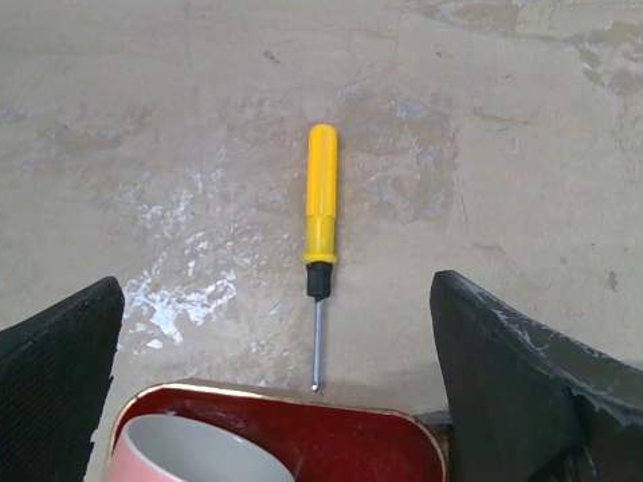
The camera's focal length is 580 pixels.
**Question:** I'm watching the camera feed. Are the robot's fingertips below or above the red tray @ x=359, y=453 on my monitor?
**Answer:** In the camera image, the robot's fingertips are above the red tray @ x=359, y=453.

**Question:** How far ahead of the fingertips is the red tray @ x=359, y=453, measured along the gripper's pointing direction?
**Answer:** 1.5 cm from the fingertips.

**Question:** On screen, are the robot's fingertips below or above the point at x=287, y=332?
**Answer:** In the picture, the robot's fingertips are above the point at x=287, y=332.

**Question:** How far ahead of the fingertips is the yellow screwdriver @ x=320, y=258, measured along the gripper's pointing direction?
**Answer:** 10.1 cm from the fingertips.

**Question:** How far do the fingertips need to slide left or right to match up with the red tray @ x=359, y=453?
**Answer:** Roughly 3.2 cm to the right for the red tray @ x=359, y=453.

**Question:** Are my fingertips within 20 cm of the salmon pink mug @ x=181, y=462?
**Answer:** yes

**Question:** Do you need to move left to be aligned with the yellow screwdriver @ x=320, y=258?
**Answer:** no

